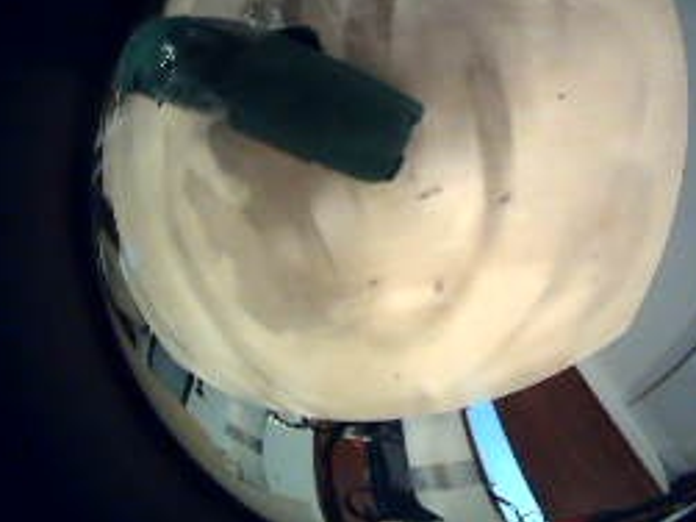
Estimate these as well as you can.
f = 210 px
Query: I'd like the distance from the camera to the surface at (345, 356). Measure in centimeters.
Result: Estimated at 17.0 cm.
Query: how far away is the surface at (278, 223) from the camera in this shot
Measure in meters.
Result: I'd say 0.111 m.
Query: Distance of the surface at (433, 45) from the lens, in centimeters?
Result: Estimated at 4.6 cm.
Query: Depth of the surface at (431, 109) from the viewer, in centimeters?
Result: The camera is 6.1 cm from the surface at (431, 109).
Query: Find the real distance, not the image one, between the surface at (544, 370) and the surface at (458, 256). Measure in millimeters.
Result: 225 mm
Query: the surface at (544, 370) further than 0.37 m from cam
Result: no
